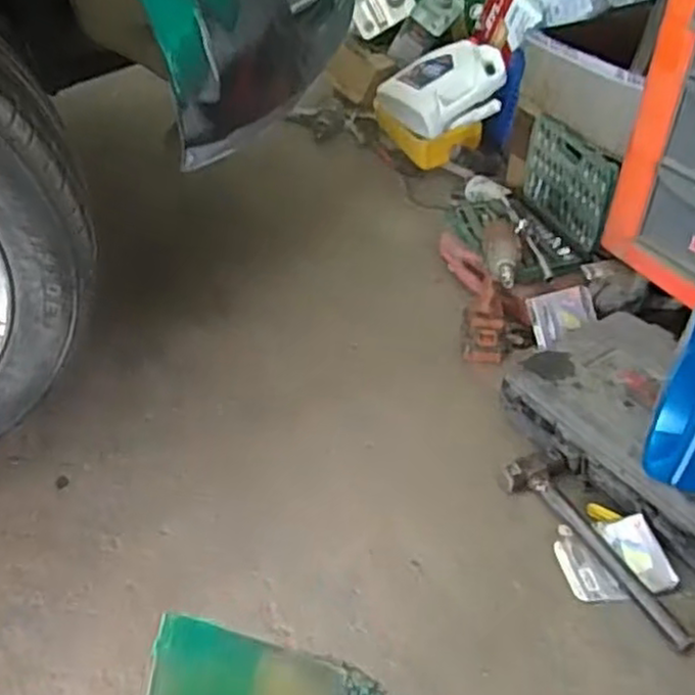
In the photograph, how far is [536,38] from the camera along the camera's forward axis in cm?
140.7

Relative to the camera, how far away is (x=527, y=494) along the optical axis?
3.675 feet

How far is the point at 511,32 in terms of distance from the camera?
174.0 centimetres

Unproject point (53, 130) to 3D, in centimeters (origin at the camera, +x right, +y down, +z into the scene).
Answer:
(-29.5, -21.8, 73.3)

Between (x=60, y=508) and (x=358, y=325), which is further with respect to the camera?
(x=358, y=325)

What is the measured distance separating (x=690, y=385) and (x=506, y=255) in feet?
1.173

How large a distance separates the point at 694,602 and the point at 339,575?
1.572 feet

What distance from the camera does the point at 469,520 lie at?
1.072 metres

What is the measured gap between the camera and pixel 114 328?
128.6 cm

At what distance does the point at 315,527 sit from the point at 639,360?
1.939ft

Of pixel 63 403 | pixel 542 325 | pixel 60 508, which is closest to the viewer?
pixel 60 508

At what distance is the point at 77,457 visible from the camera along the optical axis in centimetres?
109.9

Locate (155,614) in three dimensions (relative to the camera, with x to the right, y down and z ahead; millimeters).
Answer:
(-246, 343, 938)

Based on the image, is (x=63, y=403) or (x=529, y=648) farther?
(x=63, y=403)

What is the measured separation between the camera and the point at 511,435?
1.204m

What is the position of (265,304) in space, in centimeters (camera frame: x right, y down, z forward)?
(-15.8, -8.4, 140.6)

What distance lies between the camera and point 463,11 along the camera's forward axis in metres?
1.862

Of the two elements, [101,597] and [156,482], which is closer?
[101,597]

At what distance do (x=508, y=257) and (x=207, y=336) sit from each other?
0.544 meters

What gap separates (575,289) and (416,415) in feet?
1.307

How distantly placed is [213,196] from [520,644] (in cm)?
114.7

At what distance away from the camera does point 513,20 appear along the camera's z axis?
1.732 m

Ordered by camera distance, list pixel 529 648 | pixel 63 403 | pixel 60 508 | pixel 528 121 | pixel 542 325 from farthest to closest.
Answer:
pixel 528 121 > pixel 542 325 > pixel 63 403 > pixel 60 508 > pixel 529 648
